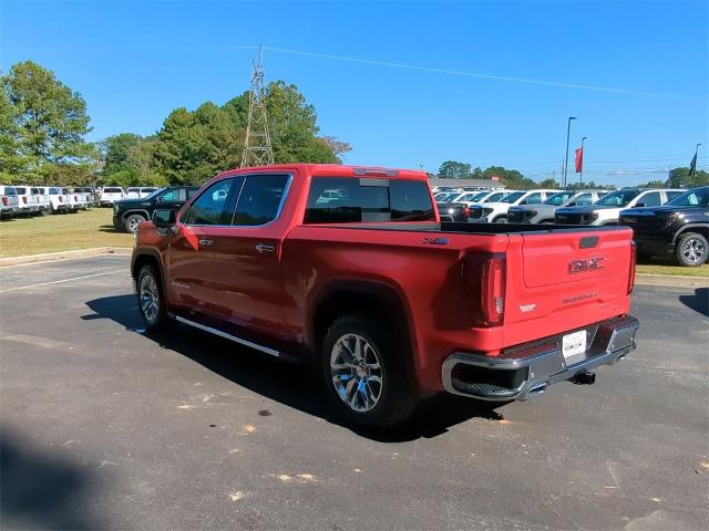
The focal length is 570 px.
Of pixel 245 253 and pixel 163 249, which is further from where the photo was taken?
pixel 163 249

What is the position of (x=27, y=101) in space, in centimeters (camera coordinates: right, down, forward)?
(-2596, -1305, 4547)

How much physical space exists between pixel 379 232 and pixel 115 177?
74.9 metres

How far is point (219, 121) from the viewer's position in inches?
2837

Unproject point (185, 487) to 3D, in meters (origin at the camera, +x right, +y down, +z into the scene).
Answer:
(-0.97, 1.28, 3.30)

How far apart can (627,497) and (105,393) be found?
3988 millimetres

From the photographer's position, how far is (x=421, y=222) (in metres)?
5.52

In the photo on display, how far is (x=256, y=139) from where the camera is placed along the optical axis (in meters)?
59.7

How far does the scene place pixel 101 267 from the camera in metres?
12.9

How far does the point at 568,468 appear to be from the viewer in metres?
3.56

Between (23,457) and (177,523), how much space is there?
1.42 meters

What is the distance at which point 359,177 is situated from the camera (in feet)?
16.6

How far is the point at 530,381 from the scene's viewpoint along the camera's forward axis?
3336 mm

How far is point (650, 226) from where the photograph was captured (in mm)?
12125

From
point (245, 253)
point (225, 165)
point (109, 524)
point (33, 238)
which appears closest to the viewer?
point (109, 524)

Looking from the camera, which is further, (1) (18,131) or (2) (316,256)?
(1) (18,131)

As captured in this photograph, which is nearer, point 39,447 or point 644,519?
point 644,519

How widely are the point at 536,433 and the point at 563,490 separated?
81 cm

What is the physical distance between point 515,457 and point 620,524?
0.83m

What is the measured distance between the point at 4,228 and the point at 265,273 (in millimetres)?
22444

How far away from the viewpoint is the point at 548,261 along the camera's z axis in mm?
3496

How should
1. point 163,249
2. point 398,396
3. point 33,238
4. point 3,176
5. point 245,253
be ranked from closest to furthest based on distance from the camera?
1. point 398,396
2. point 245,253
3. point 163,249
4. point 33,238
5. point 3,176

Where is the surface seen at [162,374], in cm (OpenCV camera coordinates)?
(-179, 102, 535)
